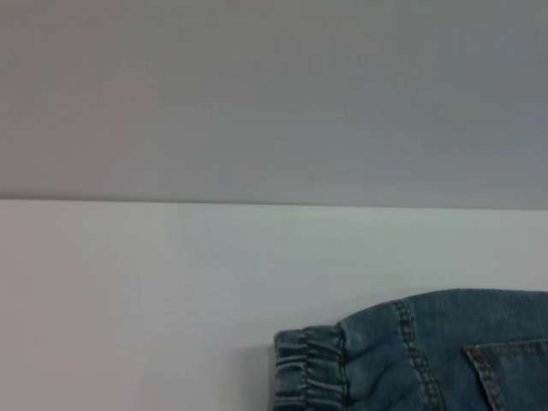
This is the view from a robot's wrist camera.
How far is the point at (241,325) from me, looking through this camera, in cm? No need to be exact. Number only.
34
At what distance from the camera does the point at (39,85) appear, in cm? No need to be exact. Number only.
34
How far away does the point at (73,324) sit from the point where this was shot, in cm? No need to be exact. Number only.
32
What is the distance between the camera and the point at (507,347), in cm? No need to be exact. Number only.
34
From where this photo was taken, how far away is the point at (100,139), in cm? No need to be exact. Number only.
37
